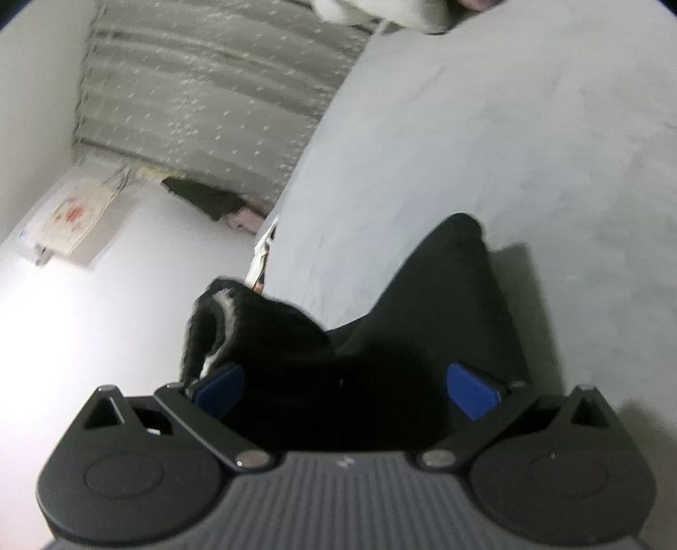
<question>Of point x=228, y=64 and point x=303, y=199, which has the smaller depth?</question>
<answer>point x=303, y=199</answer>
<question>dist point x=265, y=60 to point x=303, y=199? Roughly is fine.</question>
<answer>approx. 1.6 m</answer>
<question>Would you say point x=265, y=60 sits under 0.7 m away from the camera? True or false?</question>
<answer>false</answer>
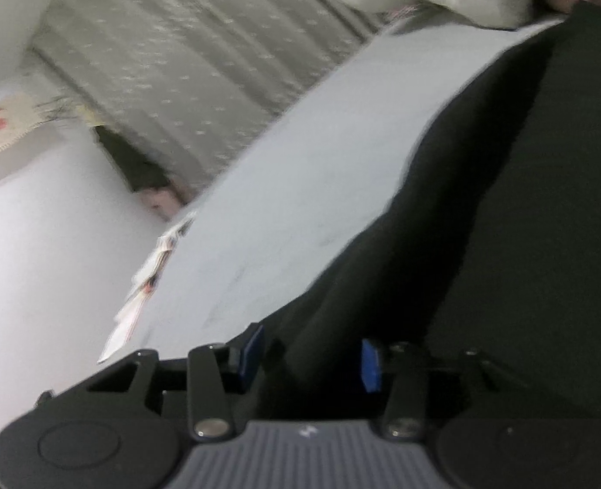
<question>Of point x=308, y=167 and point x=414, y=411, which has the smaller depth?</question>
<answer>point x=414, y=411</answer>
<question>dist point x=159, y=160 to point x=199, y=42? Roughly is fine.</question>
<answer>approx. 1.0 m</answer>
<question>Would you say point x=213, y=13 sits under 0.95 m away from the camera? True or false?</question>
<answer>false</answer>
